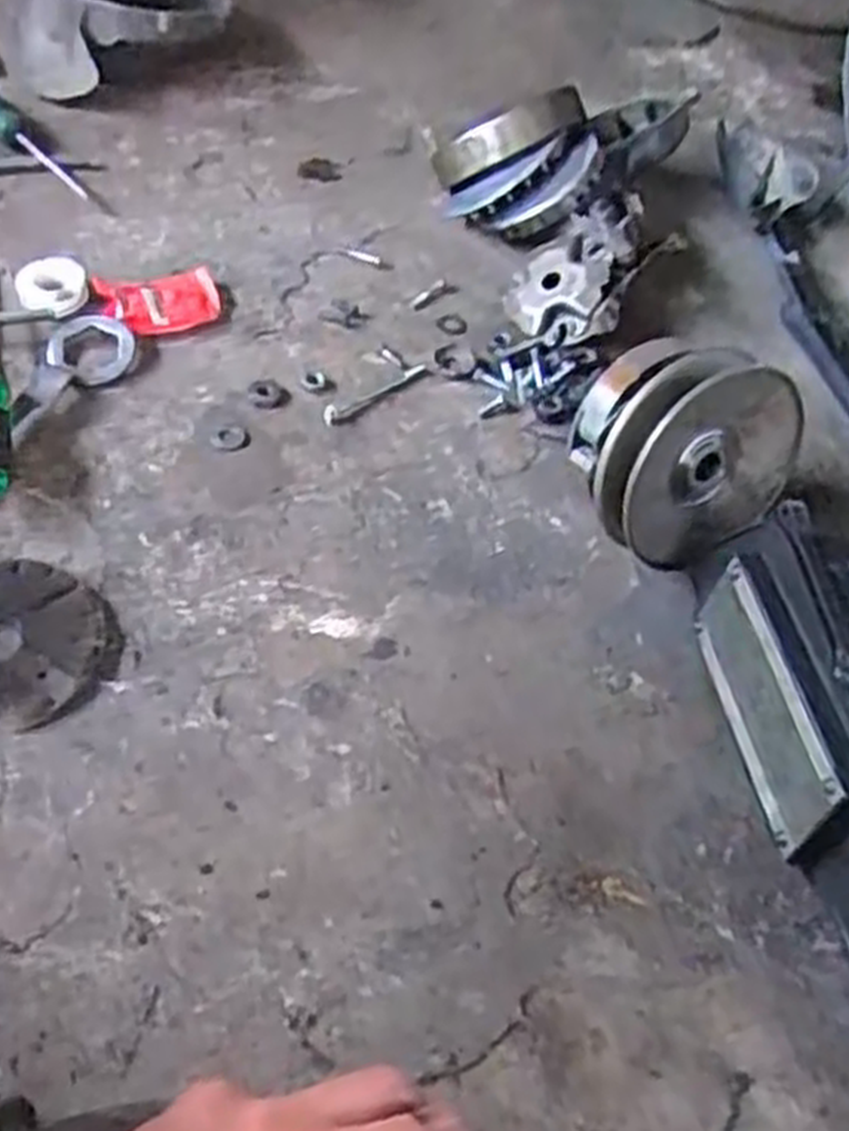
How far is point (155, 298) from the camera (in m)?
0.79
